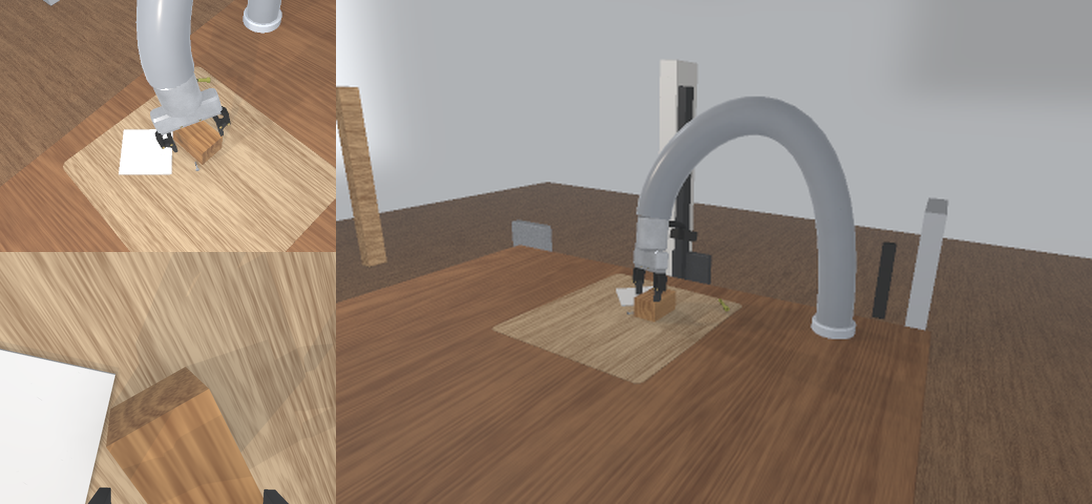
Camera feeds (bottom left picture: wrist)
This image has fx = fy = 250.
Is the camera more than 80 mm away from the tile near 49,428?
=> Yes.
How far away does the spot at pixel 230,401 sit from the point where this was shot in mm? Leave out the unit.
=> 164
Report the depth value at the block near 179,446. (Unit: mm) Leave out the unit.
=> 116
What is the depth value of the spot at pixel 327,472 in mm? Leave out the unit.
=> 197
Tell me the distance between the camera and the spot at pixel 30,417. (Unit: mm) Leave out the unit.
=> 141
